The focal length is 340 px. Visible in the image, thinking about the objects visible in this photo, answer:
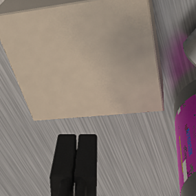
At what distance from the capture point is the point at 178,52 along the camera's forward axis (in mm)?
221

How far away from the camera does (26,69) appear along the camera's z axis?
205 mm

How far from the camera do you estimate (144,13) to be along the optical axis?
0.564 ft

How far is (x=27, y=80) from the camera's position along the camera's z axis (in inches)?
8.26

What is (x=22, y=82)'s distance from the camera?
21.2 cm

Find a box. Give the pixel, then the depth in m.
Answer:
[84,47], 0.190 m

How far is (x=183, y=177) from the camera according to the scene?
19.0cm

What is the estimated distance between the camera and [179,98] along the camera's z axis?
238mm

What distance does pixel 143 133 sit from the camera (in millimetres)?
270
